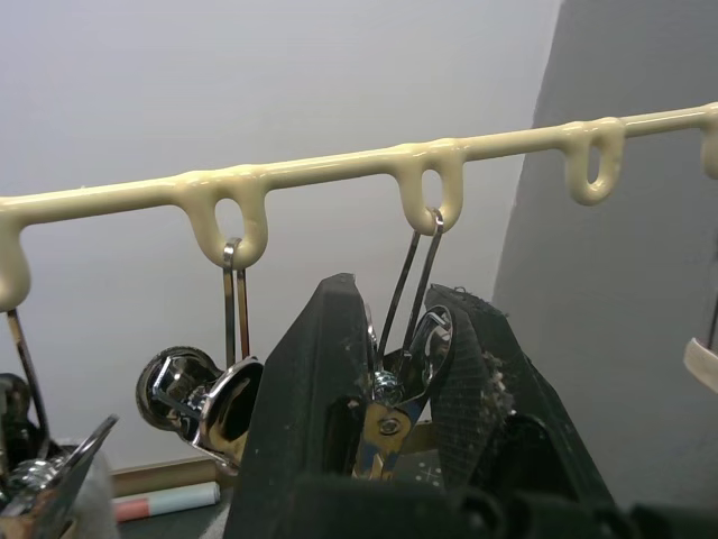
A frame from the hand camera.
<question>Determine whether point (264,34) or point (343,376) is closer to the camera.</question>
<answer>Point (343,376)</answer>
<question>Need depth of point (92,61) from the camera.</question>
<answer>20.0 inches</answer>
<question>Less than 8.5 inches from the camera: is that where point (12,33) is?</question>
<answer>No</answer>
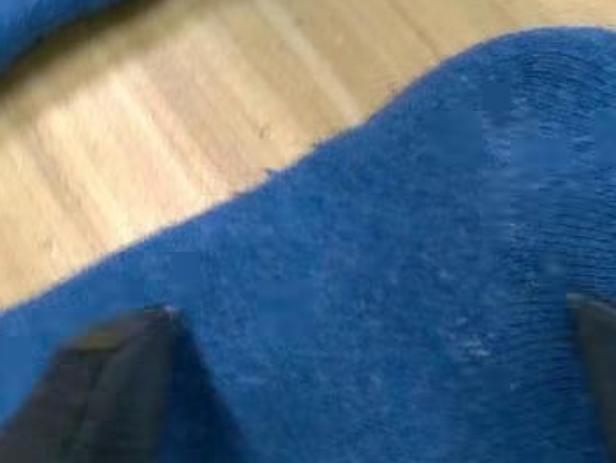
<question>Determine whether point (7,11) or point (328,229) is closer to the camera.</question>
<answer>Point (328,229)</answer>
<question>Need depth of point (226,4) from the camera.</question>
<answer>6.3 inches</answer>
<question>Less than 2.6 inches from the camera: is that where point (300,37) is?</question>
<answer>No</answer>
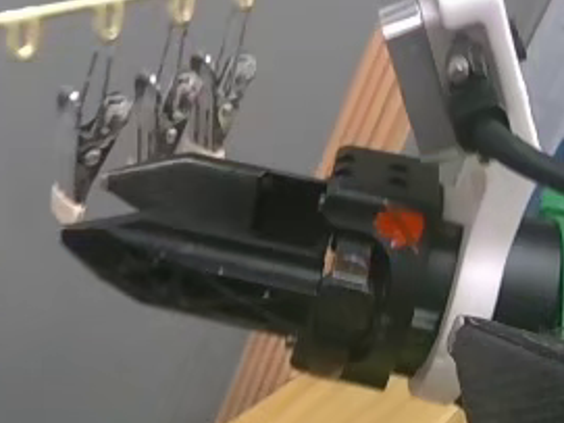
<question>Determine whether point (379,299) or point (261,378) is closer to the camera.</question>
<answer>Point (379,299)</answer>
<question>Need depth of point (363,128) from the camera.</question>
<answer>22.5 inches</answer>
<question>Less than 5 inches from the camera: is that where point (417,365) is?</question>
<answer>No</answer>
